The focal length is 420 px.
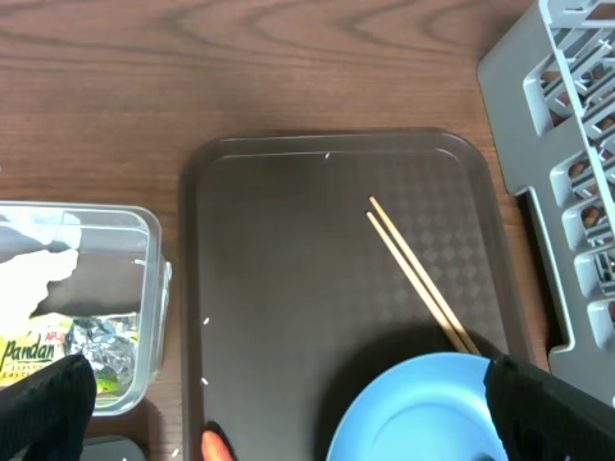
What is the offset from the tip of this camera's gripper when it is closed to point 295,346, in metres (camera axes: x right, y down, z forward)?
(-0.007, 0.065, 0.261)

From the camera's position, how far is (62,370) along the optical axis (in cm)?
8.1

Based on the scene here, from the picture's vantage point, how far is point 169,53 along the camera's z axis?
433 millimetres

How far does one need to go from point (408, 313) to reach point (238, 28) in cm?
34.7

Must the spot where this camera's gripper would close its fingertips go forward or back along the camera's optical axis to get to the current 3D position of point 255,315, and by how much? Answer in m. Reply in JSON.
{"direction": "forward", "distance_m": 0.265}

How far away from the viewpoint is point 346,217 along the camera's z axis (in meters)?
0.398

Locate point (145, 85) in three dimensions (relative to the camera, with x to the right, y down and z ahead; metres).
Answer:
(-0.165, -0.148, 0.417)

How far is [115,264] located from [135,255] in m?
0.018

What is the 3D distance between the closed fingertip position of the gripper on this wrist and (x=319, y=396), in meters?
0.273

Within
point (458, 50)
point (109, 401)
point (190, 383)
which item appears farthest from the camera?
point (458, 50)

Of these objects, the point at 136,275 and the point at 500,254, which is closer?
the point at 136,275

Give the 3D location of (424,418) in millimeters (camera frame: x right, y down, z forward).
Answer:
(98, 158, 351)

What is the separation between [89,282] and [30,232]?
0.061 m

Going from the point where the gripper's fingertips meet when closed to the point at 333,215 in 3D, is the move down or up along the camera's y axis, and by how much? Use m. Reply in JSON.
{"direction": "up", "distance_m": 0.048}

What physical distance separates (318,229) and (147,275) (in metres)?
0.169

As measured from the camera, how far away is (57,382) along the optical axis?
7.9 centimetres

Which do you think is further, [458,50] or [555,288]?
[458,50]

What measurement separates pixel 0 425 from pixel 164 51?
44.1cm

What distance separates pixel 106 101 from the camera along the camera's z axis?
407 mm

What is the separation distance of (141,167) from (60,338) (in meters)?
0.166

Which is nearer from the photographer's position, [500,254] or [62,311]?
[62,311]

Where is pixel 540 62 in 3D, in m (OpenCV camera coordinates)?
(0.211, -0.153, 0.382)

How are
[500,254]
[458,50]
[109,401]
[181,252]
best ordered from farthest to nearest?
[458,50] → [500,254] → [181,252] → [109,401]

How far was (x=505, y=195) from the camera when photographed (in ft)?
1.407

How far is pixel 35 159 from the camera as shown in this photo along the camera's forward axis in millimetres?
379

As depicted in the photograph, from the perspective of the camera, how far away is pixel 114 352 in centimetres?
31.7

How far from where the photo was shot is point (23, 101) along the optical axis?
39.6 cm
